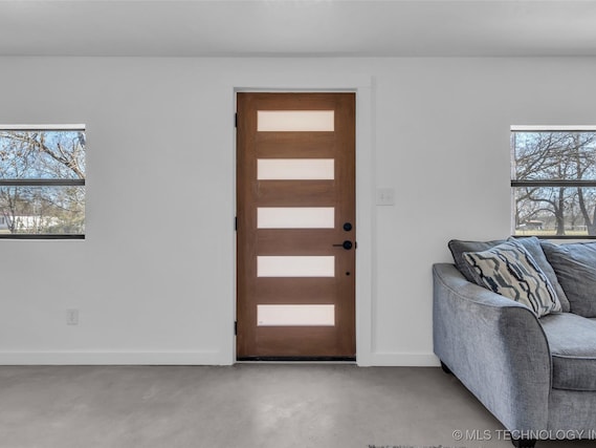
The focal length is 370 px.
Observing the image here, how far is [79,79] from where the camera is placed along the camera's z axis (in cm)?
290

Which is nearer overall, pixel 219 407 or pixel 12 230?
pixel 219 407

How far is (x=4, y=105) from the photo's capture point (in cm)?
292

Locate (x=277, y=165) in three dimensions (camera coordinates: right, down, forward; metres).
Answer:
(-0.16, -0.46, 2.91)

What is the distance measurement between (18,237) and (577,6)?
164 inches

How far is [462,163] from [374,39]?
112 centimetres

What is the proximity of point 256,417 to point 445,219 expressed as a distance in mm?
1903

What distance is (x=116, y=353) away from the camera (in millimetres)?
2875

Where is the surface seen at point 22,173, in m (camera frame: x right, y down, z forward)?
(-2.22, -0.41, 3.06)

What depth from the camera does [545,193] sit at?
9.58 feet

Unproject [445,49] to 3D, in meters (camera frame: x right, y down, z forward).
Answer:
(1.08, -1.27, 2.67)

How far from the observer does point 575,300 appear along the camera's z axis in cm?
233

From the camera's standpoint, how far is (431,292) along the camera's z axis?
2.81 meters

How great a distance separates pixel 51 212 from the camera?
306 centimetres

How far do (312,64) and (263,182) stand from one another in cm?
97

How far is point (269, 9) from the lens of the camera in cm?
218

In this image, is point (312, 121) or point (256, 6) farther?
point (312, 121)

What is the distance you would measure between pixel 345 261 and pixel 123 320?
1.77 metres

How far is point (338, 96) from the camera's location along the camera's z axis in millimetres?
2888

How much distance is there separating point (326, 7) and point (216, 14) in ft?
2.18

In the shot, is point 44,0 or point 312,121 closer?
point 44,0
